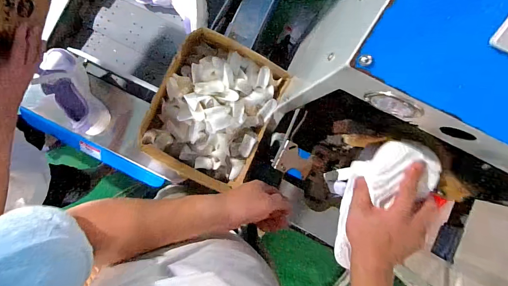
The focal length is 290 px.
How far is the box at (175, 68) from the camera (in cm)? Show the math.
Edge pixels: (243, 45), (182, 178)
Real span across the line of sight ≈ 34.7 cm
Apparent span = √((243 − 182)² + (178 − 45)²) = 146 px
Depth = focal length × real span / apparent span = 290 × 34.7 / 146 = 68.9 cm
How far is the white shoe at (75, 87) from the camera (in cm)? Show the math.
Edge pixels: (43, 55), (109, 125)
Real span across the line of sight ≈ 24.0 cm
Apparent span = √((109 − 43)² + (125 − 55)²) = 96 px
Depth = focal length × real span / apparent span = 290 × 24.0 / 96 = 72.5 cm
